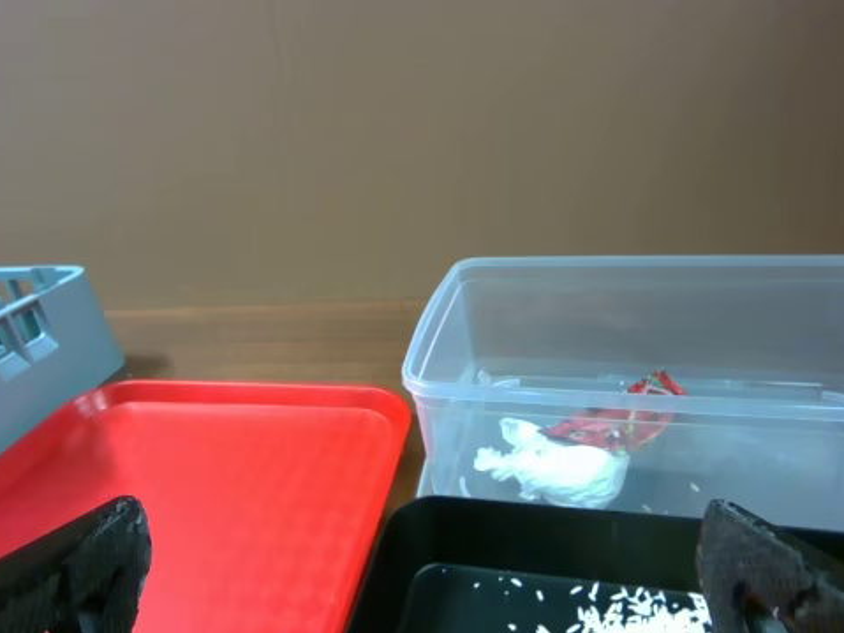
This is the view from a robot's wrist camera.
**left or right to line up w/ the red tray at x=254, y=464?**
left

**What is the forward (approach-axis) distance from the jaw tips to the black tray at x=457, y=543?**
about 15.6 cm

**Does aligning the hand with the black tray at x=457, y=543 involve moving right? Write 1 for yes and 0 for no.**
1

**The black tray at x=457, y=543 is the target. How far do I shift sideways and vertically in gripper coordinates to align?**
1.7 cm to the right, then 16.7 cm down

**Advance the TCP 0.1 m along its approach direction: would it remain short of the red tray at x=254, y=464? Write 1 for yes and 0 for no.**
1

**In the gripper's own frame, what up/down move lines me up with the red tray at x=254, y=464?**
19.1 cm down

